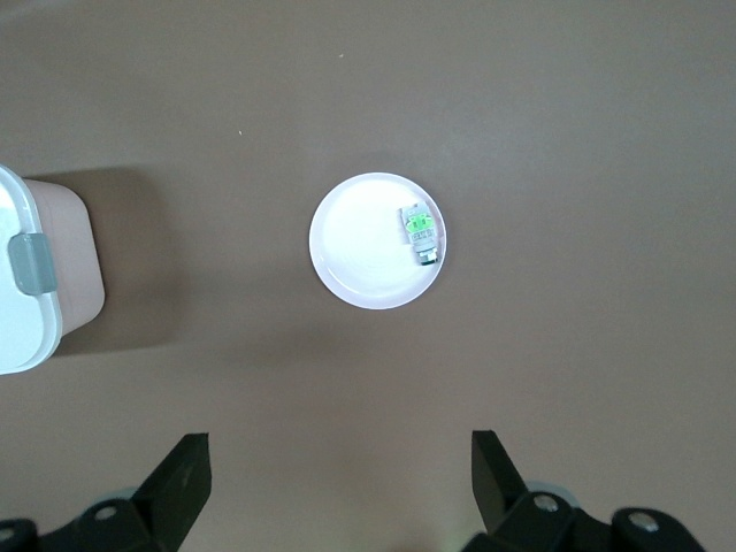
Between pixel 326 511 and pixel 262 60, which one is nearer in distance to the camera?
pixel 262 60

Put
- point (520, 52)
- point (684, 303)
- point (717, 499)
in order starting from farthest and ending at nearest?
point (717, 499), point (684, 303), point (520, 52)

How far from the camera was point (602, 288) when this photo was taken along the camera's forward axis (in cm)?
62.0

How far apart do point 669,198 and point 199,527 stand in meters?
0.85

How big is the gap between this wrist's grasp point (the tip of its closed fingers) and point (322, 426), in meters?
0.53

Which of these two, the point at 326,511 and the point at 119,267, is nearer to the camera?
the point at 119,267

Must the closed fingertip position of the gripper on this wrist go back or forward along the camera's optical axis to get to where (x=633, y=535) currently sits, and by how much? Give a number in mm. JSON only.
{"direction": "back", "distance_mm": 72}

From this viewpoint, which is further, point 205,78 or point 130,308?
point 130,308

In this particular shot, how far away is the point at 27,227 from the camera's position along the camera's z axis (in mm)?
469

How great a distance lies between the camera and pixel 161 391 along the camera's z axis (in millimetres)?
658

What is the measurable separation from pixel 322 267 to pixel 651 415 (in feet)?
1.74

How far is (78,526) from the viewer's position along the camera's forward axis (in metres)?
0.10

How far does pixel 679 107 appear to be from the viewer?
57.8 cm

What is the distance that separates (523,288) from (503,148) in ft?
0.63

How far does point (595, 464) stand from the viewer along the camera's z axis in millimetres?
665

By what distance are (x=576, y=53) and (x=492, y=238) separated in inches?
10.20

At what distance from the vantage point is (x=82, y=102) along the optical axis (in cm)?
58.9

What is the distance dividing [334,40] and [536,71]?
0.27 metres

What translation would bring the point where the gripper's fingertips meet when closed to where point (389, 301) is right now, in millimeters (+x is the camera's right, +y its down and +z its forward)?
(36, -27, 454)

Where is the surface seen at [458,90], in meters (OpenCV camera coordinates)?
(0.114, -0.245, 0.579)

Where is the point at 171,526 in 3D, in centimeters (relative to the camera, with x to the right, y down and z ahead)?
(-5.4, 6.8, 12.0)

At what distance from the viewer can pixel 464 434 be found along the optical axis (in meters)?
0.66

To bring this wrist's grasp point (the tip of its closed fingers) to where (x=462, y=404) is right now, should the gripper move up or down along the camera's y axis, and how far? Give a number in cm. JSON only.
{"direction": "down", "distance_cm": 12.6}

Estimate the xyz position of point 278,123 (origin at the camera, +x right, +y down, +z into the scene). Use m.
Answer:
(-0.122, -0.205, 0.591)

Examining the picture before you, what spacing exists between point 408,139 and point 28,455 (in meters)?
0.74

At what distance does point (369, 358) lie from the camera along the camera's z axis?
644mm

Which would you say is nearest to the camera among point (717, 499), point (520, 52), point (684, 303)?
point (520, 52)
